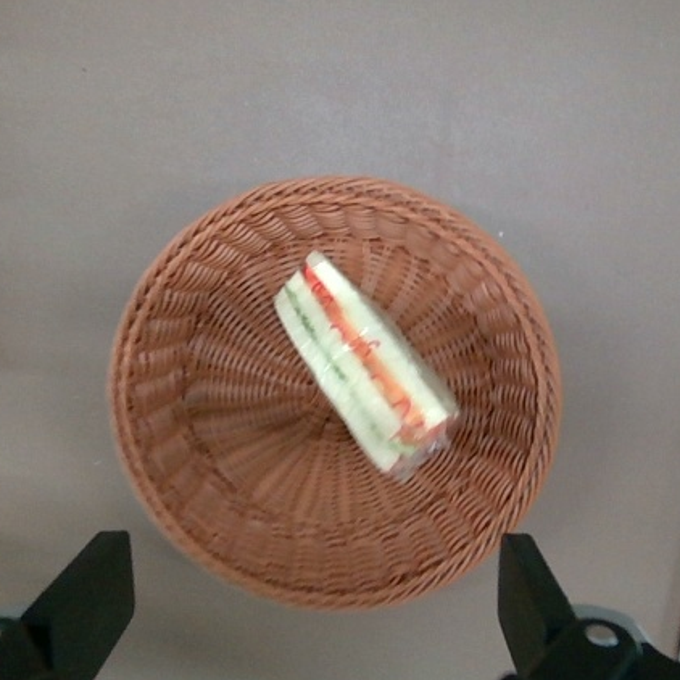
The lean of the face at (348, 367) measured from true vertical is 47°.
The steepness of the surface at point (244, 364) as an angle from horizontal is 7°.
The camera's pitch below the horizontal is 79°.
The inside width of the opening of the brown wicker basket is 274mm.
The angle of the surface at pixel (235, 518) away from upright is 40°.
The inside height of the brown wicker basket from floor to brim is 44mm.
